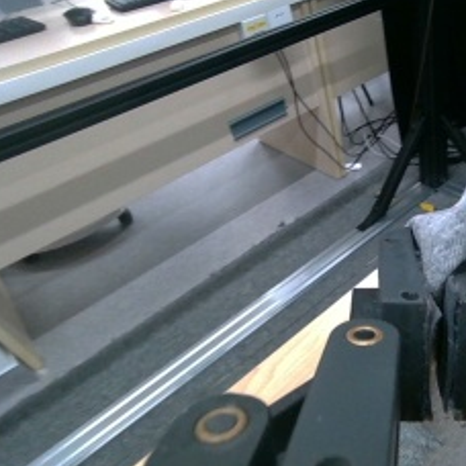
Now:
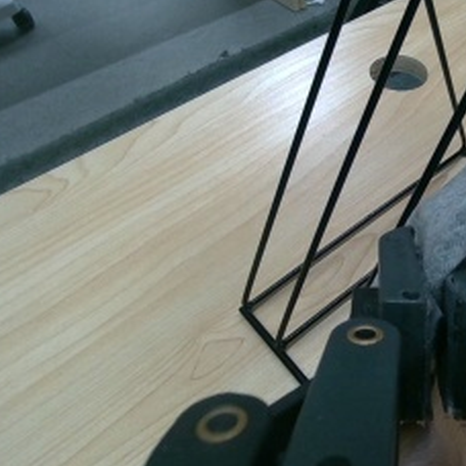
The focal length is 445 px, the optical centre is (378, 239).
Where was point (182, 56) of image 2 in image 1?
[248, 230]
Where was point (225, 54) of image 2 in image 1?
[282, 224]
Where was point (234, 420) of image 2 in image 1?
on the gripper
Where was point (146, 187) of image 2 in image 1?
hidden
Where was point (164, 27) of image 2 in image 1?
[232, 207]
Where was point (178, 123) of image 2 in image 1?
[272, 369]
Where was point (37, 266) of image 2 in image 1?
out of view
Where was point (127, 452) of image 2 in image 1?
out of view
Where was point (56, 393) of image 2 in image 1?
out of view
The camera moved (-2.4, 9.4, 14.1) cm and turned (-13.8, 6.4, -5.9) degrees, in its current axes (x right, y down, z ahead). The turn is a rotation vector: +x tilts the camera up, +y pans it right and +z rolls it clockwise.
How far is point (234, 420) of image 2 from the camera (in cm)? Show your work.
In image 1: it moves with the camera, so can't triangulate
Estimated depth ≈ 5.7 cm
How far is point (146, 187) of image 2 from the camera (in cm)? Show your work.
In image 1: hidden, so can't triangulate
Estimated depth ≈ 29.1 cm
